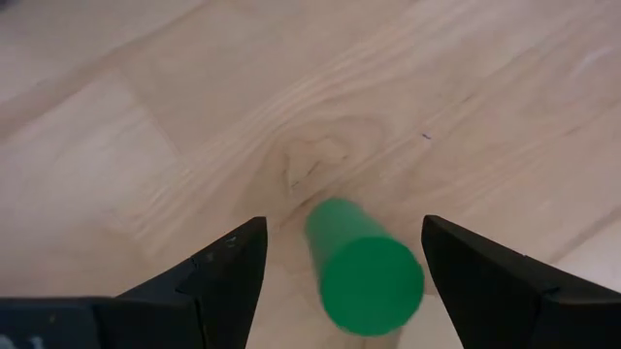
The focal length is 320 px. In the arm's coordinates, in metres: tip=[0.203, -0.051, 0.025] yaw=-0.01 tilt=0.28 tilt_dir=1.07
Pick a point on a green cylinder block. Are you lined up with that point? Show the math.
Green cylinder block: at (359, 269)
Spot straight below the gripper: (342, 232)
Gap right in the image: about 0.001 m
Gap up in the image: about -0.005 m
Image right, in the arm's axes = (cos(yaw), sin(yaw)) = (cos(-0.01), sin(-0.01)) = (1.000, -0.010)
Image up, in the arm's axes = (-sin(yaw), cos(yaw)) = (0.010, 1.000)
Move = gap right * image right + gap up * image up = 0.001 * (1.000, -0.010) + (-0.005) * (0.010, 1.000) = (0.001, -0.005) m
New position = tip + move = (0.203, -0.051) + (0.001, -0.005) = (0.204, -0.056) m
Length of the move = sqrt(0.001^2 + (-0.005)^2) = 0.005 m
Lined up (within 0.02 m)? 0.005 < 0.02, so yes
